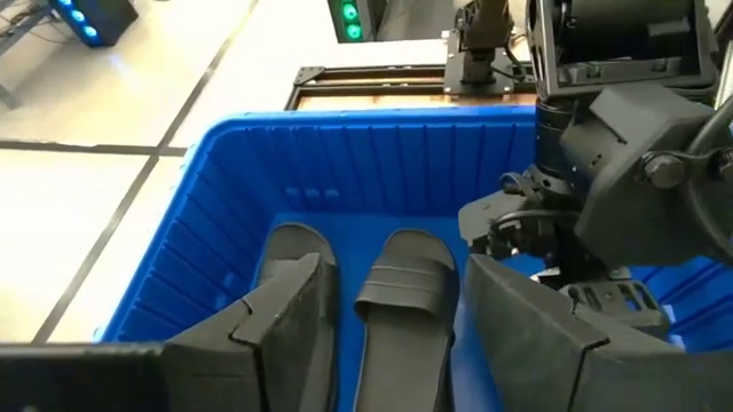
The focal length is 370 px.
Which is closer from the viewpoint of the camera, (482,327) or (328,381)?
(482,327)

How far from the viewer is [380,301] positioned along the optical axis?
383mm

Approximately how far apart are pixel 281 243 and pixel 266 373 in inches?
15.89

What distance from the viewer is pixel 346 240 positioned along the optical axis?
1.860 ft

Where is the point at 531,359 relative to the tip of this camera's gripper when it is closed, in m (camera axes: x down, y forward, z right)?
(0.011, -0.037, 0.022)

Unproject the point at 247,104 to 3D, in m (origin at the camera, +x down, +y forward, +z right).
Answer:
(-0.636, 2.254, -0.736)

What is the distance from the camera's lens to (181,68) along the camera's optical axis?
2.623 metres

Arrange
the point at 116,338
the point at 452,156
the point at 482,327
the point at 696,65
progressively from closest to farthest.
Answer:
the point at 482,327 → the point at 696,65 → the point at 116,338 → the point at 452,156

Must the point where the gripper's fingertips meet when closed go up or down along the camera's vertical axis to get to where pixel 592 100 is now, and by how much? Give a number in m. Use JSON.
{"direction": "up", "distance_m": 0.080}

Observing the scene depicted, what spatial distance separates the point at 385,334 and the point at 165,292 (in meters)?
0.245

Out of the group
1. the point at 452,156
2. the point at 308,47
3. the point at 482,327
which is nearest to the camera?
the point at 482,327

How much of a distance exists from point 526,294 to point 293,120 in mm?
421

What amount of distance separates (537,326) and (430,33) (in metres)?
2.192

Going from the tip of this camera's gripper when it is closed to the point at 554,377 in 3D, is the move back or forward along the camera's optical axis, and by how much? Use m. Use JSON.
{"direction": "back", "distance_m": 0.044}

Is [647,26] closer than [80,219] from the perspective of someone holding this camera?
Yes

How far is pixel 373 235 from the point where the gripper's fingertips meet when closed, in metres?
0.456

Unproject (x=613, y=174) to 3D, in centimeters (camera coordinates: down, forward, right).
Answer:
(-1.6, 17.2, 11.5)

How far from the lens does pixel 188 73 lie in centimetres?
257.0

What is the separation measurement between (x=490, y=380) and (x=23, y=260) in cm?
239.0

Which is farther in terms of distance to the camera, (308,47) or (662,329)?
(308,47)

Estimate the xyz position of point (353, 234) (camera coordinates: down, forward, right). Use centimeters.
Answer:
(3.8, 57.2, -2.4)

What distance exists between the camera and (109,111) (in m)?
2.482

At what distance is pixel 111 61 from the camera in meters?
2.852

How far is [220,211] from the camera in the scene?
498mm

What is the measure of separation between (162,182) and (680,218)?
7.378 feet

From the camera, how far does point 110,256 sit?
5.863 feet

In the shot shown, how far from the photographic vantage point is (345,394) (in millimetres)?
430
